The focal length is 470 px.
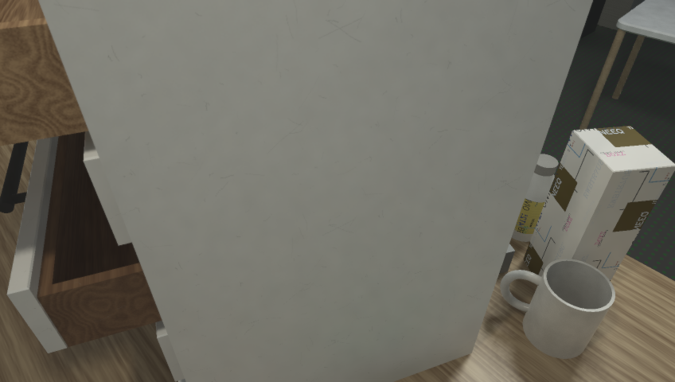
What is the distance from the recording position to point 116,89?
21.2 centimetres

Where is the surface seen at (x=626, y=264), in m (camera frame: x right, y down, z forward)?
(0.378, 0.097, 0.622)

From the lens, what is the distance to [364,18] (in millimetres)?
234

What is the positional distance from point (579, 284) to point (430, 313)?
0.206m

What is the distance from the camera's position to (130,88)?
21.4 centimetres

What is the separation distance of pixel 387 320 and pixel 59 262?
259 millimetres

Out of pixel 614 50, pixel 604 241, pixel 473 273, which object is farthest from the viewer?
pixel 614 50

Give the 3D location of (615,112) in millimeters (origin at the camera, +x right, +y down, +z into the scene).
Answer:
(1248, -352, 2127)

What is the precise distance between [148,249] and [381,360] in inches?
10.65

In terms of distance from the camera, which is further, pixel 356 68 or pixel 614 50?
pixel 614 50

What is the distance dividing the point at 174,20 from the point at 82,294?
196mm

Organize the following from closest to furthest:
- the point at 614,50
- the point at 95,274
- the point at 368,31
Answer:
the point at 368,31
the point at 95,274
the point at 614,50

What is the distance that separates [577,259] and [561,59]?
0.987 feet

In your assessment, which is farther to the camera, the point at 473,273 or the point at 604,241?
the point at 604,241

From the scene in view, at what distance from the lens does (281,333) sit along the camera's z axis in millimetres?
371

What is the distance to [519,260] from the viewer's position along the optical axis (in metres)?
0.626

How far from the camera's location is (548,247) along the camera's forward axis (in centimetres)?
56.3

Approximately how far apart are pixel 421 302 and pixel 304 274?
132 mm

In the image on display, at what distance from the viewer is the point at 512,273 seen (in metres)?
0.522

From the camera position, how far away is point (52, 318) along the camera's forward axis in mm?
308

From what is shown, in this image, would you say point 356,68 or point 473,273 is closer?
point 356,68

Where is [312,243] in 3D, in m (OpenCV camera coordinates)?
(-0.017, 0.036, 0.321)

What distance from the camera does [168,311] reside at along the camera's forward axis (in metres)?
0.311
